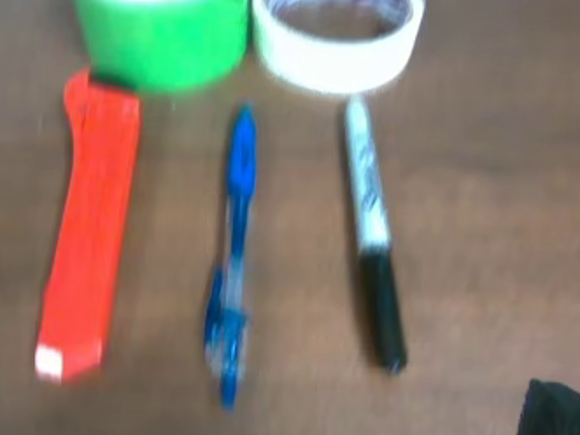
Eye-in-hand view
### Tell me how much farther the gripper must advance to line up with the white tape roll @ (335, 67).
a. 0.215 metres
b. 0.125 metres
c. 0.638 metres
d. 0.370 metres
a

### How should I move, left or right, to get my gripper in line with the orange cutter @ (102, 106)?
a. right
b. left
b

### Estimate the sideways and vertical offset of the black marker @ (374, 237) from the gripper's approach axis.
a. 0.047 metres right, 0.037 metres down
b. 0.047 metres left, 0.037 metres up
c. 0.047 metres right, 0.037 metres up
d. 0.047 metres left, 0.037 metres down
a

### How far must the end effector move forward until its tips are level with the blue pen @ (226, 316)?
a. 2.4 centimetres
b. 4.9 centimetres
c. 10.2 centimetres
c

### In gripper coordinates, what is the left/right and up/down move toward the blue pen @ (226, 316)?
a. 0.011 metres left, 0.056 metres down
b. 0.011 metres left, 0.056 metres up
a

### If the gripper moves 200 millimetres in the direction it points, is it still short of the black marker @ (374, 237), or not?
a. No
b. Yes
a

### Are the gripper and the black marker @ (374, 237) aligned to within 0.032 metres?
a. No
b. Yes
a

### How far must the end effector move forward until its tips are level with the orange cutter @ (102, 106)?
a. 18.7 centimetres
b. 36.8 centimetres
a

